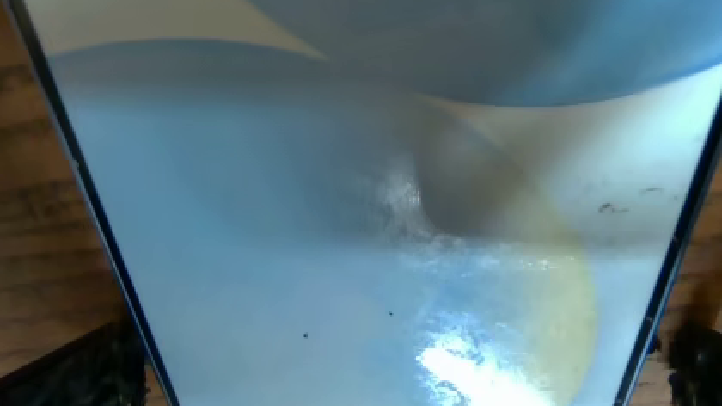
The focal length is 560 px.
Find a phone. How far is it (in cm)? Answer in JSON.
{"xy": [391, 69], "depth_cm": 6.4}
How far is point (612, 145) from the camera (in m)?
0.069
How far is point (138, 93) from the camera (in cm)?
6.6
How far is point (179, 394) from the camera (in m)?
0.098
